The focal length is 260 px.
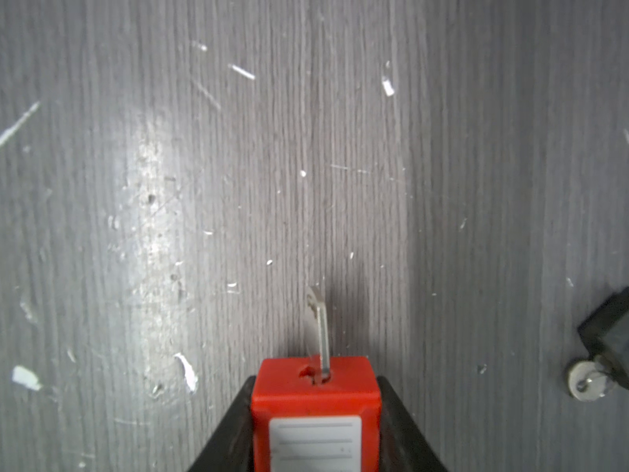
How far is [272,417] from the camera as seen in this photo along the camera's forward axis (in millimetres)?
75

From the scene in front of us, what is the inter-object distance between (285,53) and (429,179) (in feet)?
0.243

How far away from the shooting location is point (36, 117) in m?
0.098

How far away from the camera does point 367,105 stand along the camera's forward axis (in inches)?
4.19

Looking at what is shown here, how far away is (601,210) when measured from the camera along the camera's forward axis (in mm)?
117

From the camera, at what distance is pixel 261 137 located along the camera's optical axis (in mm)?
104

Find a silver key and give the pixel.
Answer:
(320,327)

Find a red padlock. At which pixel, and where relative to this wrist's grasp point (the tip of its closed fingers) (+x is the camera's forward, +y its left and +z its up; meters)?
[315, 392], offset (-0.017, -0.001, 0.008)

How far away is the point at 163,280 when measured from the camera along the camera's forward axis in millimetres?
104

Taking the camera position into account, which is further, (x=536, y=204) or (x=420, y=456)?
(x=536, y=204)

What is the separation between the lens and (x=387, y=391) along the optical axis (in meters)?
0.082

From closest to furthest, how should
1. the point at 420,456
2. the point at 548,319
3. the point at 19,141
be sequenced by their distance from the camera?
the point at 420,456, the point at 19,141, the point at 548,319

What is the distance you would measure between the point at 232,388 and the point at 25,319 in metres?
0.082

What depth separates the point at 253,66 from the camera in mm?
102

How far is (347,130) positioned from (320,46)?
32 mm

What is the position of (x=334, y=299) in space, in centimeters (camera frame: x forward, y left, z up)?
(10.9, -0.8, -2.5)

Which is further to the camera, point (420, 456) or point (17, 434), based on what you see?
point (17, 434)

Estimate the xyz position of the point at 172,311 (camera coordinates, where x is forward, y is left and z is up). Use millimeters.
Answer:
(105, 56, -28)

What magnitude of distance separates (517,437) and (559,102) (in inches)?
5.52
